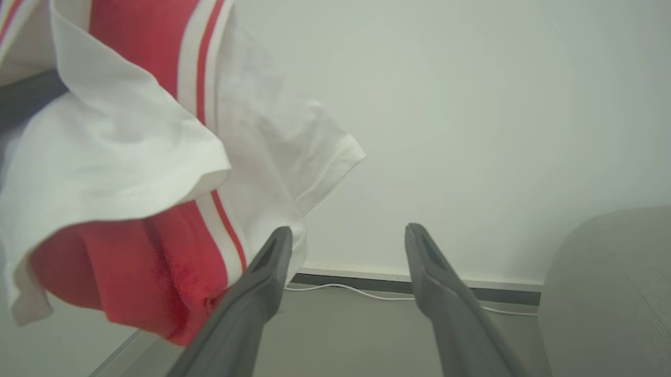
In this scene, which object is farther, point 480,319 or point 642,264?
point 642,264

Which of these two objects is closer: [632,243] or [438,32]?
[632,243]

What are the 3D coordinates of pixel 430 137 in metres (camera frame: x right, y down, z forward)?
(0.190, -0.102, 0.571)

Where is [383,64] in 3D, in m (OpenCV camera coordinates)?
(0.087, -0.230, 0.537)

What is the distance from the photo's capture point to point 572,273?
378mm

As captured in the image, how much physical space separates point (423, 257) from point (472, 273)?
703 millimetres

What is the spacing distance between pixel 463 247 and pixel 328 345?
16.13 inches

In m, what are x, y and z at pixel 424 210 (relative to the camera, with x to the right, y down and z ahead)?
(0.205, 0.051, 0.649)

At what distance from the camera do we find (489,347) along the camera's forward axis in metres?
0.058

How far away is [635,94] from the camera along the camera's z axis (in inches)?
16.78

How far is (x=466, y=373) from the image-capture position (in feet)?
0.182

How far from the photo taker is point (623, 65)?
1.368 feet

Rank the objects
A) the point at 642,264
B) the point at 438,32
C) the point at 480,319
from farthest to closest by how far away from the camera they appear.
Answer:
the point at 438,32 → the point at 642,264 → the point at 480,319

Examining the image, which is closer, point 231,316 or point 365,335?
point 231,316

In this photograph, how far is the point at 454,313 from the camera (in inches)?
2.72

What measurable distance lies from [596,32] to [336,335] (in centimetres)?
78.1

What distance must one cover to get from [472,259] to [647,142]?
38.7 centimetres

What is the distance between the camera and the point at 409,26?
1.621 feet

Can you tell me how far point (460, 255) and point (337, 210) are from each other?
0.325 metres

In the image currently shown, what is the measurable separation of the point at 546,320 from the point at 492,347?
0.548m

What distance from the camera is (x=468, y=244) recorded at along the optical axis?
25.70 inches

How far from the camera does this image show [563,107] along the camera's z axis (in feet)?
1.546

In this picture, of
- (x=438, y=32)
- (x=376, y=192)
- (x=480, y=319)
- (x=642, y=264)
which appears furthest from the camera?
(x=376, y=192)
